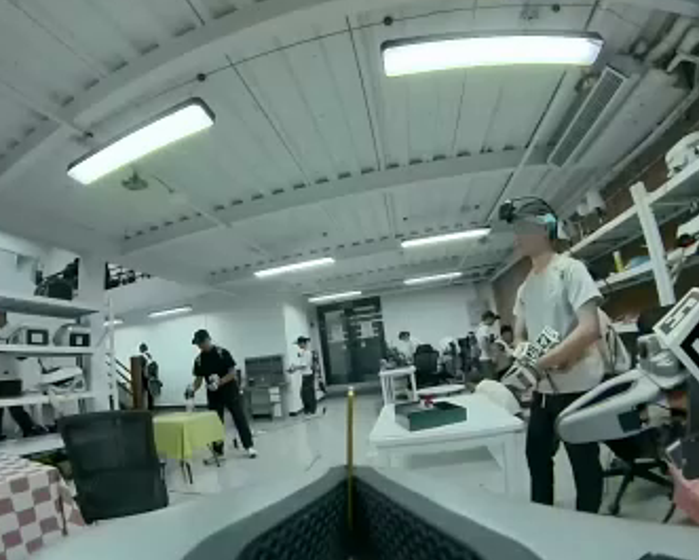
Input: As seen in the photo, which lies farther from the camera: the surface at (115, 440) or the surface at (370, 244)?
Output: That's the surface at (370, 244).
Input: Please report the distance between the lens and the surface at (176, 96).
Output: I'd say 194 cm.
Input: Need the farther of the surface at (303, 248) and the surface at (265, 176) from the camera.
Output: The farther one is the surface at (303, 248).
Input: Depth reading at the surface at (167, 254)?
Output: Around 455 cm.
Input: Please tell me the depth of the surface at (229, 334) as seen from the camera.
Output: Its depth is about 504 cm.
